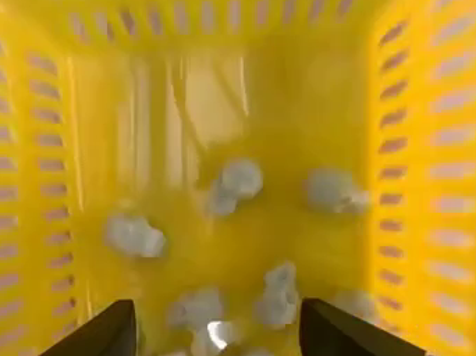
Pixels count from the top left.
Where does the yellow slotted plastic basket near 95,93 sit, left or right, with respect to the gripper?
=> left
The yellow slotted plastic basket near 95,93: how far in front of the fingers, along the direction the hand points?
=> 0.049 metres
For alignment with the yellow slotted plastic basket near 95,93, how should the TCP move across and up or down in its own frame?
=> left by 0.037 metres, up by 0.049 metres
